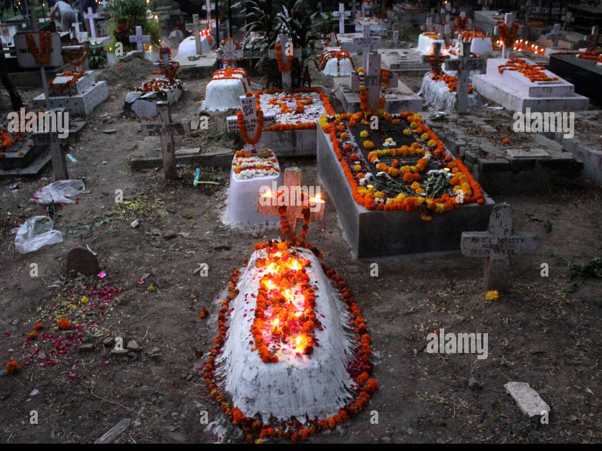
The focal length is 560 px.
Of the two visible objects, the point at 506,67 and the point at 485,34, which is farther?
the point at 485,34

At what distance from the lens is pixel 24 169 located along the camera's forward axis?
1021 cm

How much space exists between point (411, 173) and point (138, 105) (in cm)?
831

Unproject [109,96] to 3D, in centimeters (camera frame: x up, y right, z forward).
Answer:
(359, -532, 1539)

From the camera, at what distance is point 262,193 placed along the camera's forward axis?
775 centimetres

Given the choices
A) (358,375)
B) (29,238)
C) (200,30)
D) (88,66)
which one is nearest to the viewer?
(358,375)

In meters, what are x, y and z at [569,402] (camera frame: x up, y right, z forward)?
(-1.44, 2.18, 4.56)

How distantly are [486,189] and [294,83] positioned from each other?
19.9ft

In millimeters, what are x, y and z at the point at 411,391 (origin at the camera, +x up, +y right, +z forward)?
(-1434, 952, 4823)

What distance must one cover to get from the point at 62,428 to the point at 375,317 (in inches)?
125

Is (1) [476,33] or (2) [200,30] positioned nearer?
(1) [476,33]

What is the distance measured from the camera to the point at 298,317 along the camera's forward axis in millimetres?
4953

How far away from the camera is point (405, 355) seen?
5.30 metres

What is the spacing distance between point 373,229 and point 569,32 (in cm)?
1717

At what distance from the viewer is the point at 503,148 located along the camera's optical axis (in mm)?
9141

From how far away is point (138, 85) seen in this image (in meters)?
16.6

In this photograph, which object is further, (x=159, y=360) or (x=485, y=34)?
(x=485, y=34)

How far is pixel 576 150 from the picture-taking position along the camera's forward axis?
931 centimetres

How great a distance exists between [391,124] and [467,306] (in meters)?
4.15

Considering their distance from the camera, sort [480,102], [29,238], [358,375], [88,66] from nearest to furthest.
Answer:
[358,375] → [29,238] → [480,102] → [88,66]

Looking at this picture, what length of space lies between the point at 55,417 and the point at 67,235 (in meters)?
3.81

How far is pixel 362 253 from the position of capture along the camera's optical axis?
6.98 meters
